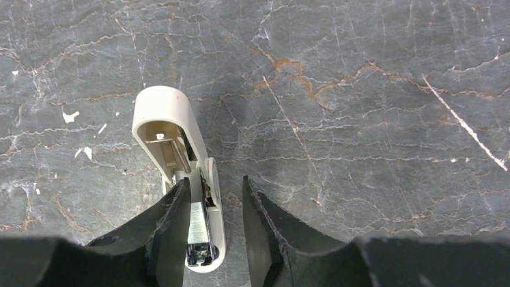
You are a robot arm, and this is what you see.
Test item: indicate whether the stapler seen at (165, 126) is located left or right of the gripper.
My answer: left.
